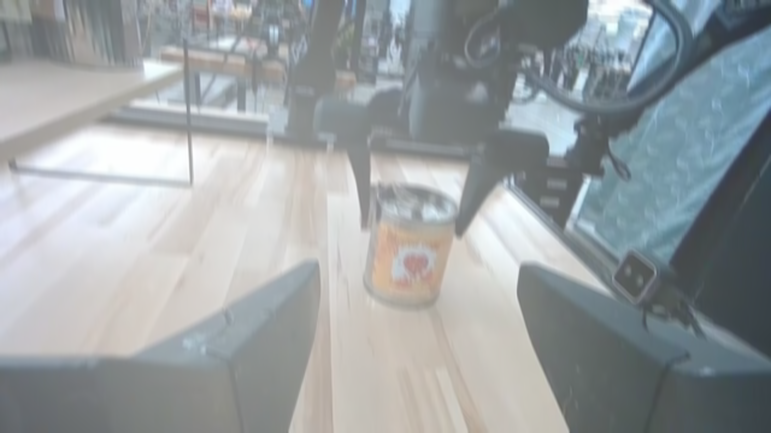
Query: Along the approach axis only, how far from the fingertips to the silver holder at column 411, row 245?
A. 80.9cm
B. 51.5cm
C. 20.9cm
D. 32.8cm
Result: C.
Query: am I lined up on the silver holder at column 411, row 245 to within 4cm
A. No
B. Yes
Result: A.
